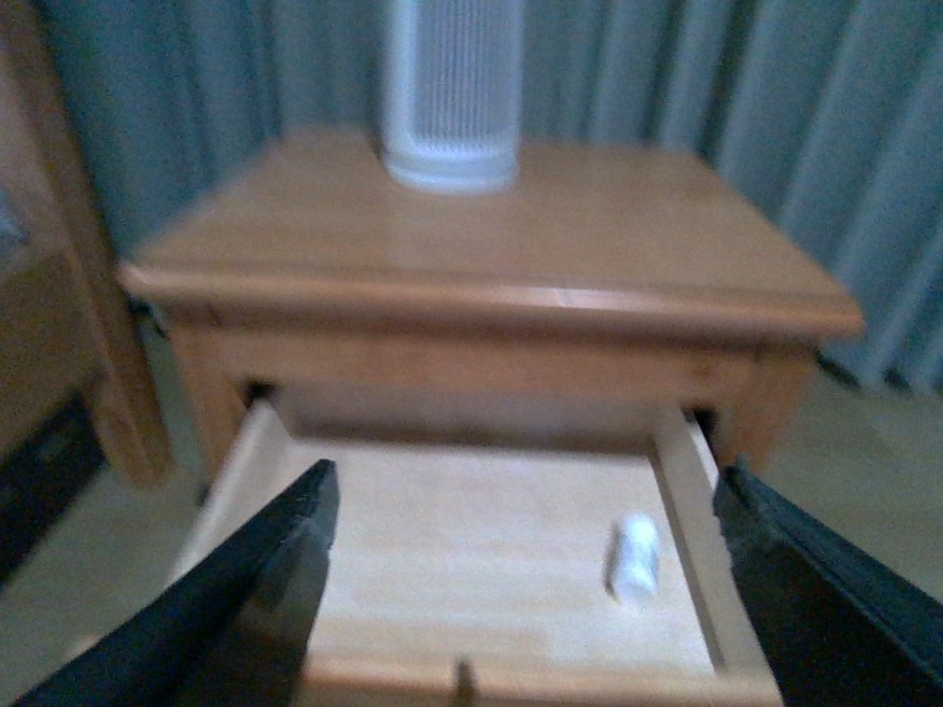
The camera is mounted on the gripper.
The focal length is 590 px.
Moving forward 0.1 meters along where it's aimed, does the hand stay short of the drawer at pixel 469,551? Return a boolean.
true
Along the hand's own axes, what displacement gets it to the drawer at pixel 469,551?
left: 0.010 meters, then down: 0.274 meters, then forward: 0.233 meters
